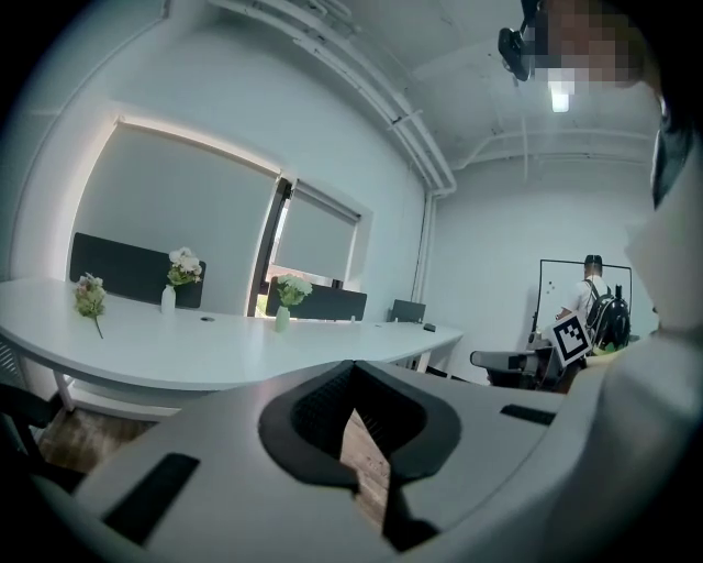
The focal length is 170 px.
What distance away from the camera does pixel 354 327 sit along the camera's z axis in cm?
115.9

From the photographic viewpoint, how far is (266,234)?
3.520ft

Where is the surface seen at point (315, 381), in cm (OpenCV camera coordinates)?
(-1.8, 5.1, 7.7)

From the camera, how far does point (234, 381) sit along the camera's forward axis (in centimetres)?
30.1

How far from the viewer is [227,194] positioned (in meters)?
0.80

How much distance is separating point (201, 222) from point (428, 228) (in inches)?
96.05

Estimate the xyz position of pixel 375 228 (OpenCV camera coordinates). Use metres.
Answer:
(0.223, -0.489, 1.475)

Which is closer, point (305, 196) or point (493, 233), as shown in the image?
point (305, 196)

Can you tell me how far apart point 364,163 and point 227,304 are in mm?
1560

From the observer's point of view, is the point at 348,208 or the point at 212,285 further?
the point at 348,208

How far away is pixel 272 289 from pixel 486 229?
8.231 ft

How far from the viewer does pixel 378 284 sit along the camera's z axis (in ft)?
5.21

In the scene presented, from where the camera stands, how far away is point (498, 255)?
5.444ft

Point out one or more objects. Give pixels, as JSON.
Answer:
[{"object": "pink flowers", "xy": [183, 265]}, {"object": "person", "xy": [588, 305]}]

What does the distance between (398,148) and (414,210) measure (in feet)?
2.63

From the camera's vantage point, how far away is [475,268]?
6.072 ft

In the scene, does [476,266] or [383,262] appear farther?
[476,266]

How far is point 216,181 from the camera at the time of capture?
0.74m
